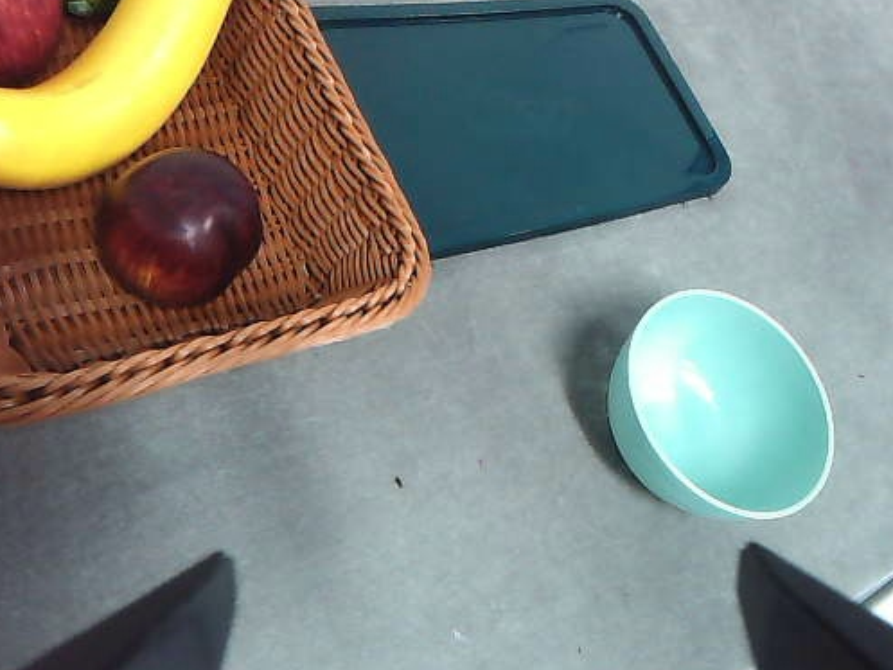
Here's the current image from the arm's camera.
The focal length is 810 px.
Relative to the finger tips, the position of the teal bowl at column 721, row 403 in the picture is higher.
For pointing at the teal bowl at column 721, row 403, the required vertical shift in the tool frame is down.
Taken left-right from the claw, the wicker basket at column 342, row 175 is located 6.8 cm to the left.
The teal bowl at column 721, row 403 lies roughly 35.8 cm from the fingertips.
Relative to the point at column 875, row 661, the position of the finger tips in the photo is higher.
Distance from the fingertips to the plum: 23.9 cm.
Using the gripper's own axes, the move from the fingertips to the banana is 16.4 cm to the left, 6.7 cm up and 25.2 cm forward.
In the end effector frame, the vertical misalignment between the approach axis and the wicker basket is 2.6 cm up.
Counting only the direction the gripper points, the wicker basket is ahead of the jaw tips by 27.6 cm.
